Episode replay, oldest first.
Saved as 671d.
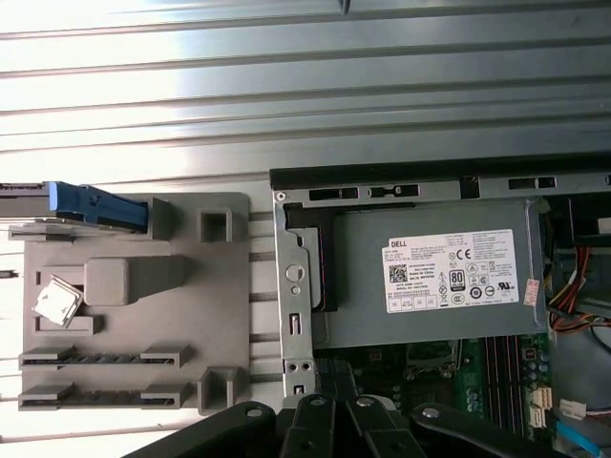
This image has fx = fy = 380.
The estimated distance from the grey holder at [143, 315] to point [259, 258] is 0.124 meters.
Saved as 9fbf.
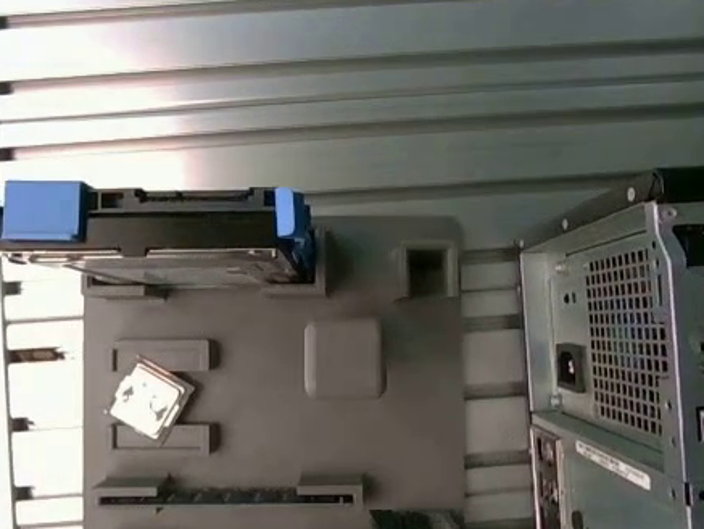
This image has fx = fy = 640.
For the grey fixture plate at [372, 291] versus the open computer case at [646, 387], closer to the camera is the open computer case.
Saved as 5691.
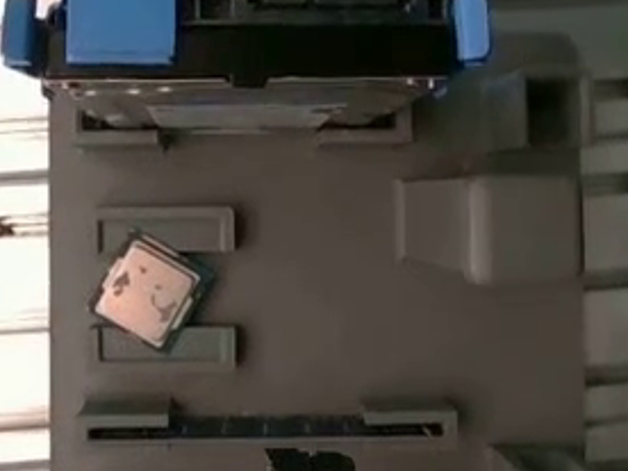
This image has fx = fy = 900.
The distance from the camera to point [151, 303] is 0.352 meters.
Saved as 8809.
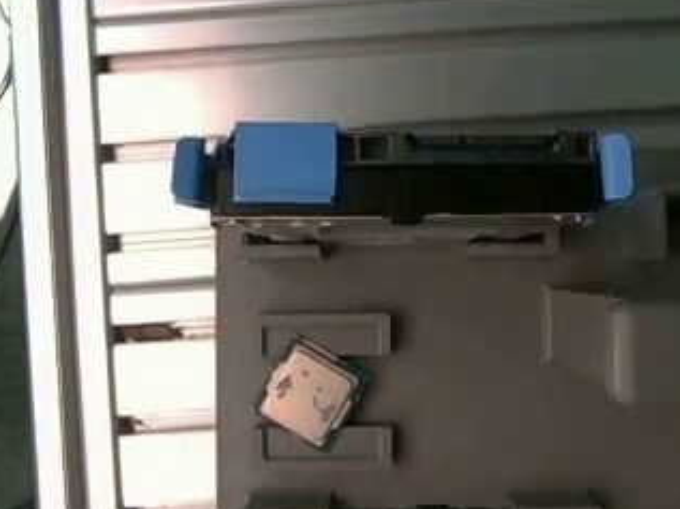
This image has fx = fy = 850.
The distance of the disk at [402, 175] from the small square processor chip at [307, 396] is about 0.160 meters.
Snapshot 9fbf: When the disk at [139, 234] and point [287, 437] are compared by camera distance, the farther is point [287, 437].
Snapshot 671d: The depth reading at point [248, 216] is 0.372 meters.
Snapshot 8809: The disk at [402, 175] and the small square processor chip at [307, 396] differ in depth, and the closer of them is the disk.
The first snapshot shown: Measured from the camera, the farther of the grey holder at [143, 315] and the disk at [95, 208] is the grey holder.
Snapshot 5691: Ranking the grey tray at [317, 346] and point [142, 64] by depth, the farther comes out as the grey tray at [317, 346].
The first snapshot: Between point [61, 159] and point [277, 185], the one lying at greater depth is point [61, 159].
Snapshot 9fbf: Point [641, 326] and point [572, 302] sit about 0.079 meters from each other.
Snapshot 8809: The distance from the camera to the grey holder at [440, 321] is 0.366 meters.
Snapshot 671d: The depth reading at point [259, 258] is 0.374 meters.
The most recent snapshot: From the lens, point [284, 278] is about 0.368 meters away.
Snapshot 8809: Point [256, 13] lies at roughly 0.378 meters from the camera.
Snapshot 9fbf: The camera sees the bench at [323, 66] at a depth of 0.387 meters.
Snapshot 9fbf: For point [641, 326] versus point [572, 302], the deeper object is point [572, 302].
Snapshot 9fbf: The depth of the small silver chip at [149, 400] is 0.348 meters.
